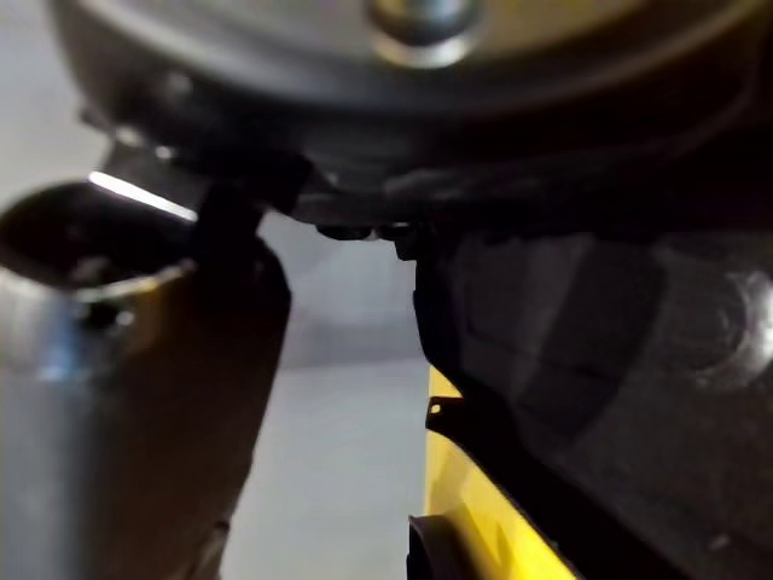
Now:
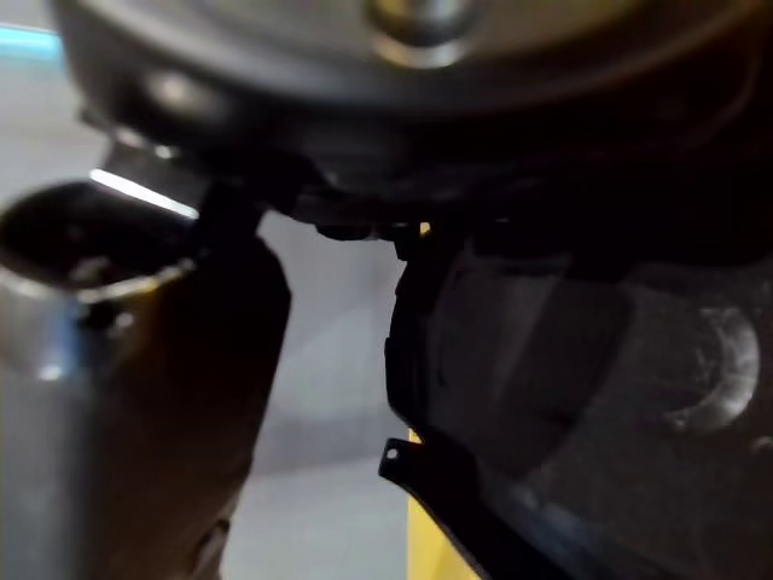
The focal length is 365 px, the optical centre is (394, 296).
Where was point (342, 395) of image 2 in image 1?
[370, 304]
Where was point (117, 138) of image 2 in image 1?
on the gripper
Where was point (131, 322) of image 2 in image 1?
on the gripper
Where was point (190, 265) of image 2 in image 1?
on the gripper
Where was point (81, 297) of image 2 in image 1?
on the gripper
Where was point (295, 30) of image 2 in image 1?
moved
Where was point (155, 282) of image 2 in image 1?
on the gripper
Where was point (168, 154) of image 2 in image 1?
on the gripper
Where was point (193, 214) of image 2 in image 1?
on the gripper
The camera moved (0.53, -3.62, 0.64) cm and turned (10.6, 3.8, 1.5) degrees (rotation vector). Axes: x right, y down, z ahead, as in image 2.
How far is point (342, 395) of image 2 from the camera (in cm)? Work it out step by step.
In image 1: (370, 304)
Lens distortion: small
Without the rotation = (370, 304) rotated by (-10.6, -3.8, -1.5) degrees = (346, 374)
Shift in y = 374 - 395 = -21 px
Pixels from centre = 374 - 296 = 78 px
Depth = (focal length * move down - pixels from centre * move ahead) / shift = (365 * (-3.62) - 78 * 0.64) / (-21) = (-1321.3 - 49.92) / (-21) = -1371.22 / (-21) = 65.3 cm
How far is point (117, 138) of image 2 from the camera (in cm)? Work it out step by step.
In image 1: it moves with the camera, so can't triangulate
Depth: about 5.0 cm
